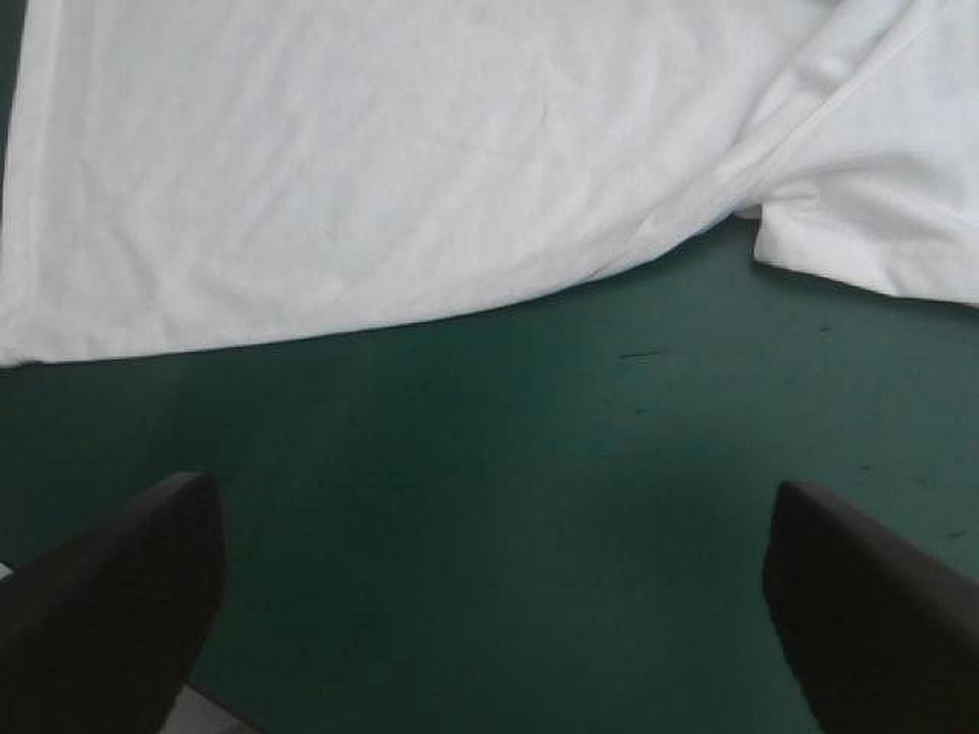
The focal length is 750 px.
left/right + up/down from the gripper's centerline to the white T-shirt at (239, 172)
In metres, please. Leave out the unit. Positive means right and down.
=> (-0.137, -0.008)
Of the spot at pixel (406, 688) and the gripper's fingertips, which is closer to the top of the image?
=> the gripper's fingertips
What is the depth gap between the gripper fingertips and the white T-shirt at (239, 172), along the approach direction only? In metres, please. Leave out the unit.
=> 0.313
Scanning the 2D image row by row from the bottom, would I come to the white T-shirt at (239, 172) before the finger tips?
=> no
